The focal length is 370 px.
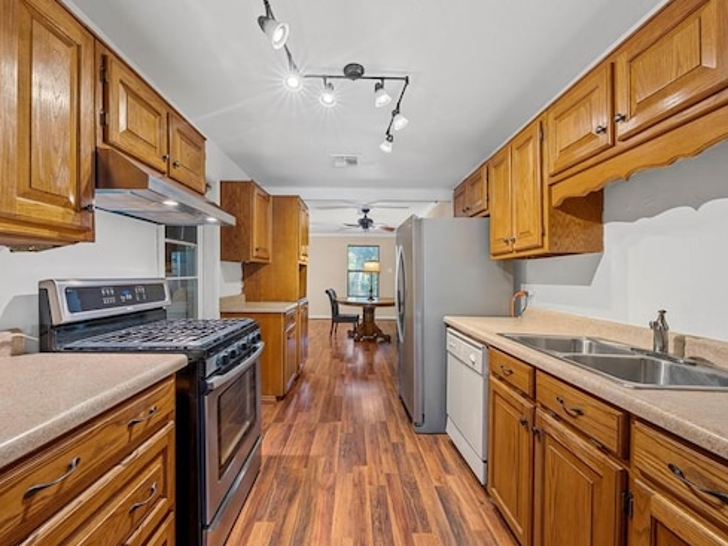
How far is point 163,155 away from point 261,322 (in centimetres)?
199

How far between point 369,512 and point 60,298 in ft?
5.88

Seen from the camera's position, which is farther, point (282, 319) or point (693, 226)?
point (282, 319)

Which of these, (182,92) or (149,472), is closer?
(149,472)

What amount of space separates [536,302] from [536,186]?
1.00 m

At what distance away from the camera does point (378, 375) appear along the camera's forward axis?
4646mm

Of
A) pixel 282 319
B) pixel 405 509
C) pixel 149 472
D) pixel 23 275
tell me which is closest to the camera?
pixel 149 472

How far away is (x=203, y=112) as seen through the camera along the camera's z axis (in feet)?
8.04

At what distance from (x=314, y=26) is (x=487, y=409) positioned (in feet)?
6.95

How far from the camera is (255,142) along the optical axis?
10.00 ft

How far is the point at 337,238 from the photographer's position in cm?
984

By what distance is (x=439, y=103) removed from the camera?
7.83 ft

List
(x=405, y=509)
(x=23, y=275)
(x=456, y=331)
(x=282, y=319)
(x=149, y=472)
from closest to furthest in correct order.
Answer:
1. (x=149, y=472)
2. (x=23, y=275)
3. (x=405, y=509)
4. (x=456, y=331)
5. (x=282, y=319)

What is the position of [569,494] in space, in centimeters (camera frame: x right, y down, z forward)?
(72, 78, 133)

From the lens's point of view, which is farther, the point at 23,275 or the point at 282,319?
the point at 282,319

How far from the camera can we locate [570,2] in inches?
58.1

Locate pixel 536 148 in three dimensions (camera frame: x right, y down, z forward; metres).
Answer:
(1.01, -0.74, 2.23)

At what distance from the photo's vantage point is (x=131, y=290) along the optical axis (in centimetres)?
201

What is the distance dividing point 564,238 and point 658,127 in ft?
2.87

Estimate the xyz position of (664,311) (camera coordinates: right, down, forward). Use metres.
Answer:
(1.28, 0.17, 1.62)

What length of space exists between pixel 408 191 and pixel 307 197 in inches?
51.1

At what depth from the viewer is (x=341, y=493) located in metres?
2.15

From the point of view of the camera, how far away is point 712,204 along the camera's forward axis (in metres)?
1.53
